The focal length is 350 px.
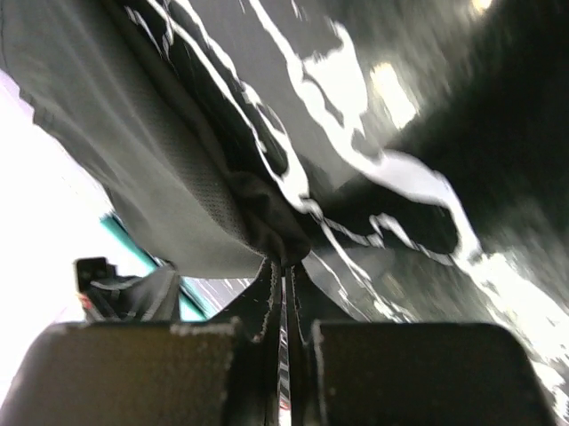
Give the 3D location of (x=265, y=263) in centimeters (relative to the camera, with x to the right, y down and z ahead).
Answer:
(-0.9, 1.8, 13.3)

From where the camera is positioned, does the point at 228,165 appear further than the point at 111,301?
No

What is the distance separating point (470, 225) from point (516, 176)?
0.060 ft

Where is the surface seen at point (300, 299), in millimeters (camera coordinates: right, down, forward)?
(3, 22, 94)

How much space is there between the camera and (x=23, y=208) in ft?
2.142

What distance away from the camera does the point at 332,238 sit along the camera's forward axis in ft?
0.420

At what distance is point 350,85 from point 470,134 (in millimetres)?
28

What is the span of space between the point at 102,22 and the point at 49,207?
67.3 centimetres

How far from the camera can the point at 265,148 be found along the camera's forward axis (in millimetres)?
120

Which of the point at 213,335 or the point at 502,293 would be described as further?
the point at 502,293

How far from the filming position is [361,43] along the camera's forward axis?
71 millimetres

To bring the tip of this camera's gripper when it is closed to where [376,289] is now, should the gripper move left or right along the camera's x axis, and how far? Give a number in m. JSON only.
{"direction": "right", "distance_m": 0.035}

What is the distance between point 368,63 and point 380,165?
0.086ft

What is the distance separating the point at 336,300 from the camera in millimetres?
162

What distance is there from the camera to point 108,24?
0.426 feet

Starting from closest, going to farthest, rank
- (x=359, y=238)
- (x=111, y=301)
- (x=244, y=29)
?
(x=244, y=29)
(x=359, y=238)
(x=111, y=301)

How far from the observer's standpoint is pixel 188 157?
0.132 metres

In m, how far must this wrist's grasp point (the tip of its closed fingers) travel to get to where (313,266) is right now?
0.015

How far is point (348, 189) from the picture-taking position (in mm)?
104

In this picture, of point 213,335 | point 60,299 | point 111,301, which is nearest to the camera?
point 213,335

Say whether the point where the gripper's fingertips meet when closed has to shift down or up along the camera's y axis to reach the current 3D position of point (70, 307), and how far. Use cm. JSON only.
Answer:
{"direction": "down", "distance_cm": 15.8}

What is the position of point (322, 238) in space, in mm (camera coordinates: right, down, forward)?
(13, 8, 134)

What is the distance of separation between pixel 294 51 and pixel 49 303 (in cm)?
76.3

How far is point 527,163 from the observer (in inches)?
2.51

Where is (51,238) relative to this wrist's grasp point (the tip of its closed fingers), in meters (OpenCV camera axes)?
(-0.458, 0.022, 0.520)

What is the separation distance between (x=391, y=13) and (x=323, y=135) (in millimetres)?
38

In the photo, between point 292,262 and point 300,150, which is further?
point 292,262
